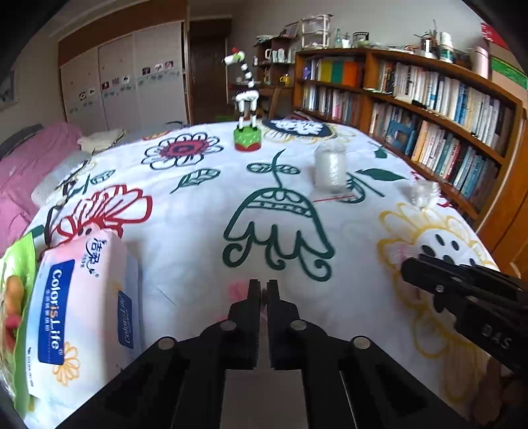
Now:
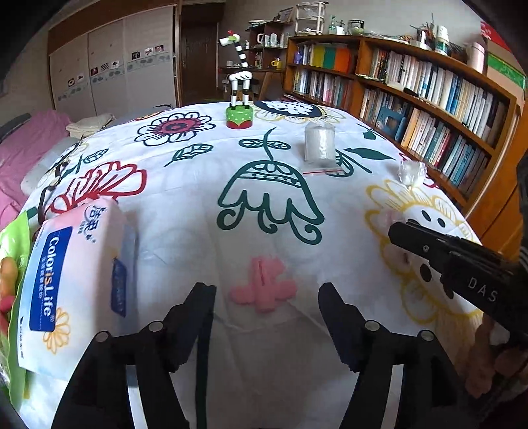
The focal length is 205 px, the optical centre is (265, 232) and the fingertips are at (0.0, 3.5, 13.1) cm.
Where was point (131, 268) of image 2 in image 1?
[136, 301]
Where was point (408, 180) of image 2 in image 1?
[421, 202]
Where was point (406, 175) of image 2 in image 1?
[419, 197]
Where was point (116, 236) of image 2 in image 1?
[119, 270]
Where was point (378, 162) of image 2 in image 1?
[390, 183]
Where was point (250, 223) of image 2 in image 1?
[258, 259]
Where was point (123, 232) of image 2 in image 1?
[127, 265]
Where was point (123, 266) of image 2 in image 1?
[128, 298]
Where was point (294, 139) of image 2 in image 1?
[304, 162]
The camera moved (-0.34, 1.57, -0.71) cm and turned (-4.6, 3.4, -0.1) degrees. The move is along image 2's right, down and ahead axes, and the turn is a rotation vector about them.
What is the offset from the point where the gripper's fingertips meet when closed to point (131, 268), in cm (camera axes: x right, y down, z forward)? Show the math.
Match in image 1: (136, 301)
Lens distortion: too large to triangulate
Estimated depth ~ 12.2 cm
Right of the camera ~ -9.6 cm
Down from the camera ~ 2.5 cm
From the fingertips = (right, down, depth) - fingertips = (-9.6, 2.5, 12.2) - (0.0, 3.5, 13.1) = (-9.6, -1.0, -0.9) cm
Between the fingers? no
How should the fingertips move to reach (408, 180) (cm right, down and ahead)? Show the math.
Match in image 1: (421, 202)
Lens distortion: too large to triangulate
Estimated depth ~ 23.3 cm
Right of the camera ~ 20.5 cm
Down from the camera ~ -7.5 cm
From the fingertips = (right, down, depth) - fingertips = (20.5, -7.5, 23.3) - (0.0, 3.5, 13.1) = (20.5, -11.0, 10.2) cm
Between the fingers? no
